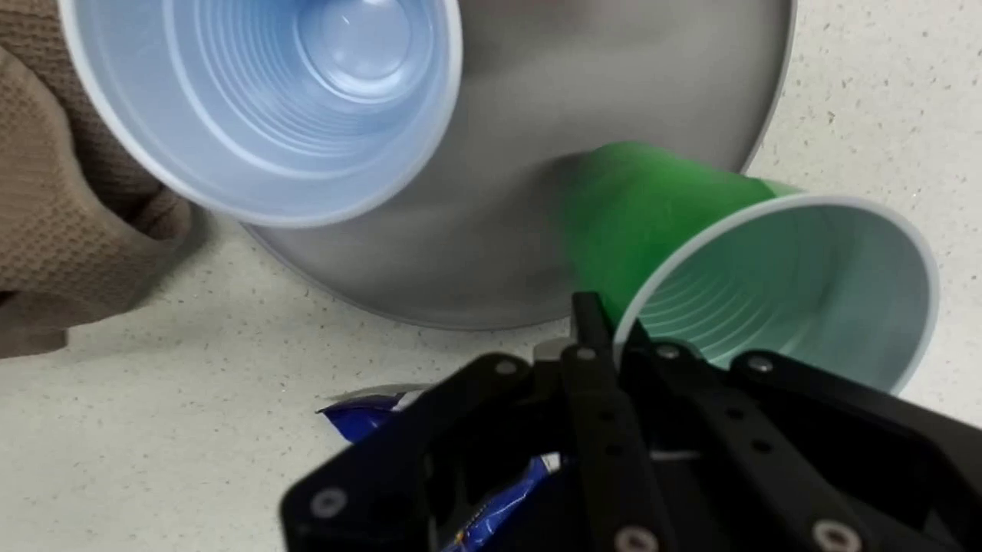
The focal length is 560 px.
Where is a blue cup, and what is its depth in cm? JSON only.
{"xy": [308, 100], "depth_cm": 22.2}
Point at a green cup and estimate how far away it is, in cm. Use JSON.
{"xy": [637, 208], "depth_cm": 16.9}
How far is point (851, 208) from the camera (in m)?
0.142
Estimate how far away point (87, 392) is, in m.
0.317
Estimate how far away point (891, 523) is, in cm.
8.2
